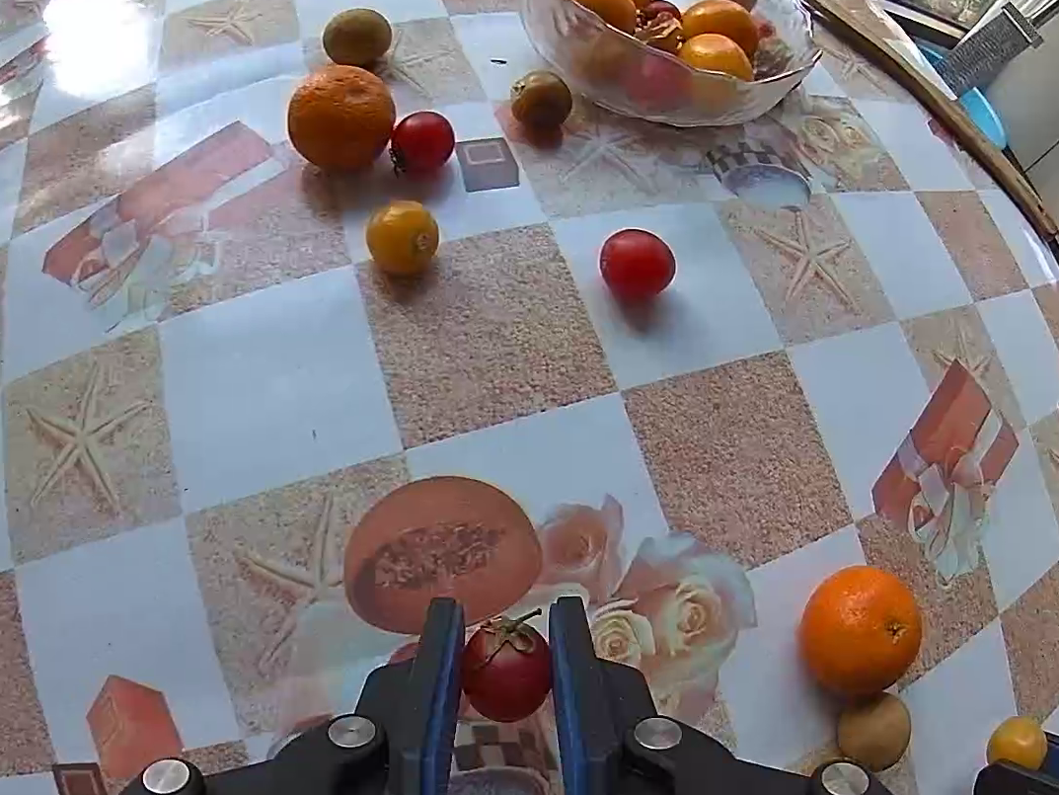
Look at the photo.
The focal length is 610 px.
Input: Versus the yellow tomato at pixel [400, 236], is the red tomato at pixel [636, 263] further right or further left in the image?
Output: right
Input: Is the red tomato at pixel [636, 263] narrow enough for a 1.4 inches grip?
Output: yes
